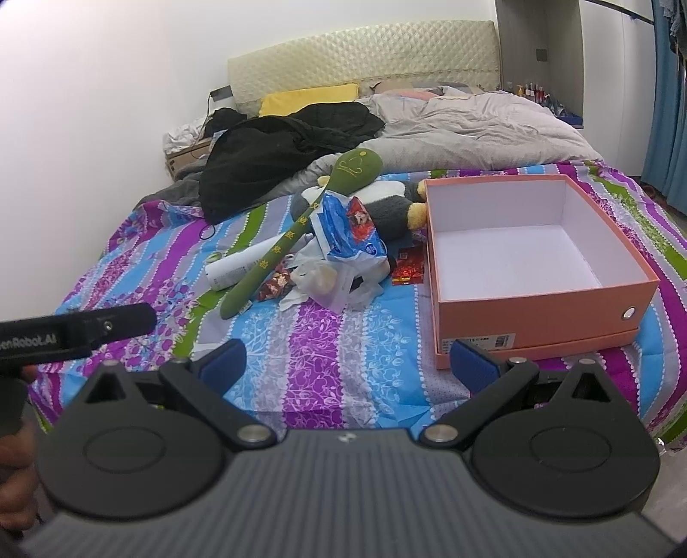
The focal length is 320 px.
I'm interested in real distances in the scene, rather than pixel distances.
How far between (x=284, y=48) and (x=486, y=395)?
89.71 inches

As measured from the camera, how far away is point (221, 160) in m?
0.872

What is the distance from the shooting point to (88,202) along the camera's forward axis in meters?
1.234

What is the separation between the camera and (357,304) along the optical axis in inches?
20.72

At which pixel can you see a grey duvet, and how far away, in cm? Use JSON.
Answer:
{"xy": [481, 123], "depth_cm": 103.4}

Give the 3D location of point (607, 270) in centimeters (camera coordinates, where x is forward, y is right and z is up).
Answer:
(40.1, 43.1, -1.0)

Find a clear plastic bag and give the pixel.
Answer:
(331, 279)

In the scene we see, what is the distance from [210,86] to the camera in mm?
1948

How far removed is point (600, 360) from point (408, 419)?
0.279m

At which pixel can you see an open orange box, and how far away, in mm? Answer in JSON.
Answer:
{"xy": [536, 313], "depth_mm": 318}

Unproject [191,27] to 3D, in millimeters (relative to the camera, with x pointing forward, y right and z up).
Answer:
(1643, -1150, 1743)

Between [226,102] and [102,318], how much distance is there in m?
2.376

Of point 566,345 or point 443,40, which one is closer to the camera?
point 566,345

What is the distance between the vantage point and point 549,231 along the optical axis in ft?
1.908

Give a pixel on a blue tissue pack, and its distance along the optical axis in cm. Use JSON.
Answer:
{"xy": [348, 231], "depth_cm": 55.1}

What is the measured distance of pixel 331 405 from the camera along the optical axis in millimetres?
376

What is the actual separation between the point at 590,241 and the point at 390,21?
6.472ft

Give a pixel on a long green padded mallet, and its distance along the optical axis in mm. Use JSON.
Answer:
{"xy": [295, 231], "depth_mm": 606}

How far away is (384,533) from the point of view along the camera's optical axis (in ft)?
0.108

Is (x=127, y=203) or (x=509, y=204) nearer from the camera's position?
(x=509, y=204)

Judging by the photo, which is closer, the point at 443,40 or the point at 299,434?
the point at 299,434

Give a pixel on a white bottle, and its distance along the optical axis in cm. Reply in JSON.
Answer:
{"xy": [232, 265], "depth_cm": 61.9}

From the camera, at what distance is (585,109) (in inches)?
55.63
